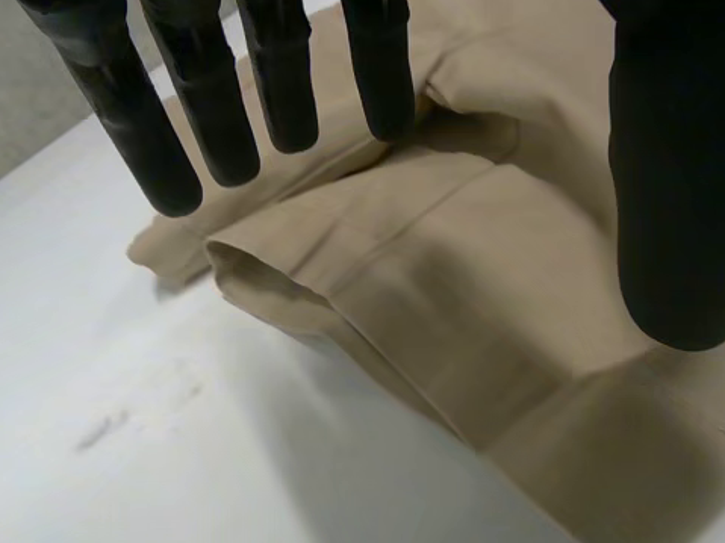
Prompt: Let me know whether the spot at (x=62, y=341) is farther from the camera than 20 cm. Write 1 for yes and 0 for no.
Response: 1

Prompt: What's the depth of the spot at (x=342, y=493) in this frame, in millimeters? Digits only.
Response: 187

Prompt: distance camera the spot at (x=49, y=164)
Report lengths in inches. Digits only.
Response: 25.7

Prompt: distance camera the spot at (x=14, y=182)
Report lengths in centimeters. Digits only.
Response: 67.2

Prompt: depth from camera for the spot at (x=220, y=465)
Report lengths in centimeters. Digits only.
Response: 21.9

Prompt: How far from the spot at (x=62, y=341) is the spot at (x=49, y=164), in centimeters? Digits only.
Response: 38.6

